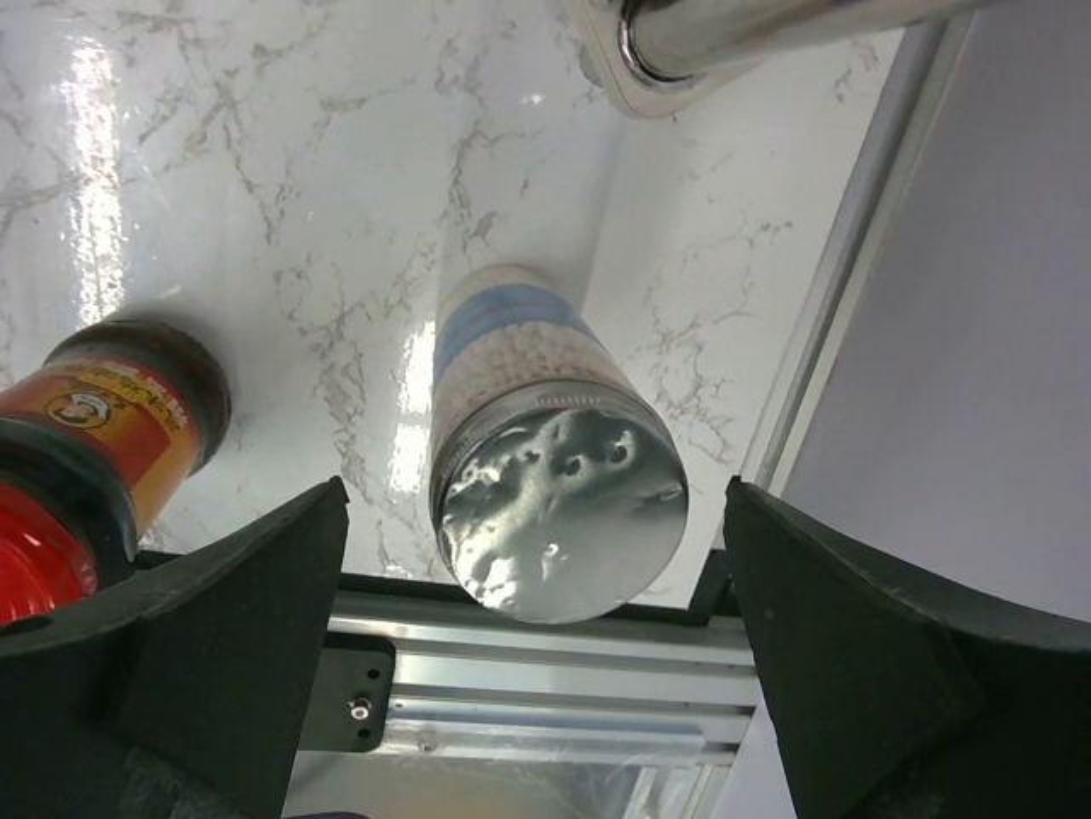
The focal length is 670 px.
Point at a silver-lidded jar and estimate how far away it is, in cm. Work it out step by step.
Pixel: (558, 493)
Opposite edges: (433, 444), (672, 444)
Span in pixels = 672 - 433 = 239 px
Real span: about 5.3 cm
Depth = focal length * real span / span in pixels = 670 * 5.3 / 239 = 14.9 cm
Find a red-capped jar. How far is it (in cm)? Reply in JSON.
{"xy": [123, 413], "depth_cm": 20.1}
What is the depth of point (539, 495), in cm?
14.2
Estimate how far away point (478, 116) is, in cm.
24.9
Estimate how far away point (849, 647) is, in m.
0.090
